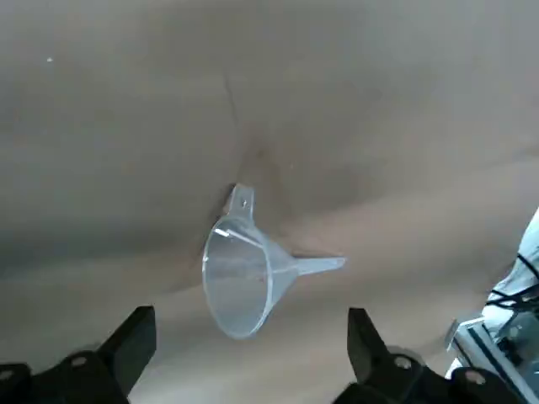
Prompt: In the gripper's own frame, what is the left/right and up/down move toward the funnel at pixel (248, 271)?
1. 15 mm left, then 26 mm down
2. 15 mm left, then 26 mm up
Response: 1. 15 mm left, then 26 mm down

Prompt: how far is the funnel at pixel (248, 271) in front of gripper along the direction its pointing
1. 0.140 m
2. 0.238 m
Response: 1. 0.140 m

